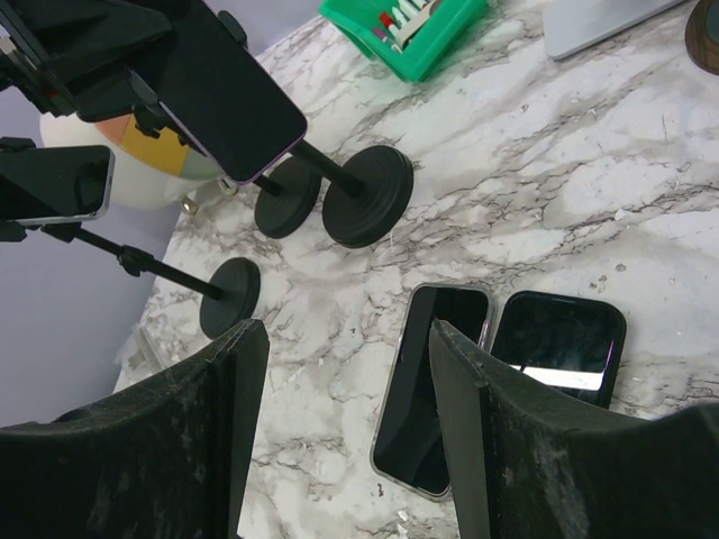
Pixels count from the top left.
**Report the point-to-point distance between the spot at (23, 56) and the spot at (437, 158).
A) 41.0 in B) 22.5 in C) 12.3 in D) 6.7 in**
C

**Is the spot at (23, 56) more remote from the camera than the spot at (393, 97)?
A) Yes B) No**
B

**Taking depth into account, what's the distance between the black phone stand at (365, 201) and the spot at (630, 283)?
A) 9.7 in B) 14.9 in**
A

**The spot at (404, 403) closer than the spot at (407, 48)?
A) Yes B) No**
A

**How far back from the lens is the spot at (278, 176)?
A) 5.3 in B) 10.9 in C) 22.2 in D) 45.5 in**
C

